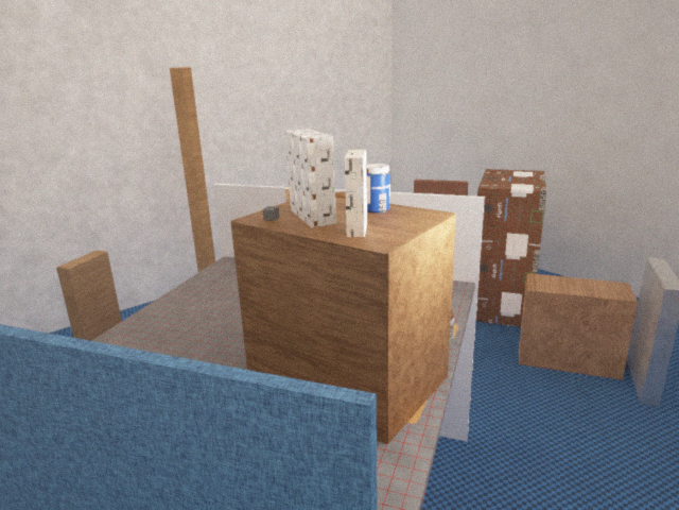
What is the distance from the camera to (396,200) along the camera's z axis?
1942 mm

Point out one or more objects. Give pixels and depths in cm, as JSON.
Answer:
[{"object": "box", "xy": [311, 176], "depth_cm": 110.9}, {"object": "jar", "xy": [377, 188], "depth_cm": 121.5}]

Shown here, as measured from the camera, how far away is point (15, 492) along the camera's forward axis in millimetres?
770

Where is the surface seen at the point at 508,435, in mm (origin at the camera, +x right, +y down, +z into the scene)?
(754, 802, 2240)

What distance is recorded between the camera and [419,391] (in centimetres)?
122.6

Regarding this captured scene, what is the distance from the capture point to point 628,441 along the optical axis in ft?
7.148

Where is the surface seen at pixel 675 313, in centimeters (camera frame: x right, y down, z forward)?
(148.1, 26.0, 221.7)

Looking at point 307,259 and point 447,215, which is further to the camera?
point 447,215

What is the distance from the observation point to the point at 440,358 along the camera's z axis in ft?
4.273

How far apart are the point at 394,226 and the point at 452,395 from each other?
4.174ft

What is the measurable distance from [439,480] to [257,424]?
5.582ft

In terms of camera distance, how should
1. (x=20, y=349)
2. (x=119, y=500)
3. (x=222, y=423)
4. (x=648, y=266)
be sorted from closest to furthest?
(x=222, y=423) → (x=20, y=349) → (x=119, y=500) → (x=648, y=266)

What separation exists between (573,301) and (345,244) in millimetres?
1922

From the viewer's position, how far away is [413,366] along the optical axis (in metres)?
1.167

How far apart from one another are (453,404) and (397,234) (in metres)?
1.336

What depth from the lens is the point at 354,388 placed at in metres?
1.137

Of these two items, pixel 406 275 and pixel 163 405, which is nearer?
pixel 163 405

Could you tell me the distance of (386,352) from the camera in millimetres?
1053
